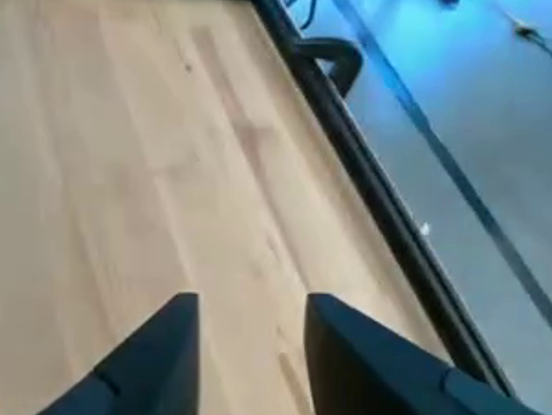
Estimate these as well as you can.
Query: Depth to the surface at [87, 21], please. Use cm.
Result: 53.5 centimetres
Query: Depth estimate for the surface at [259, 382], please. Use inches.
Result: 14.9 inches
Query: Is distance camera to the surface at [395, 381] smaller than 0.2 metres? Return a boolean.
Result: true
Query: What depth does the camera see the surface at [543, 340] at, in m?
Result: 1.856 metres
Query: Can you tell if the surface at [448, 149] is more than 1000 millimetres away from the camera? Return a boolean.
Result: true
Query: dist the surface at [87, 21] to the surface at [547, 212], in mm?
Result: 2126 millimetres
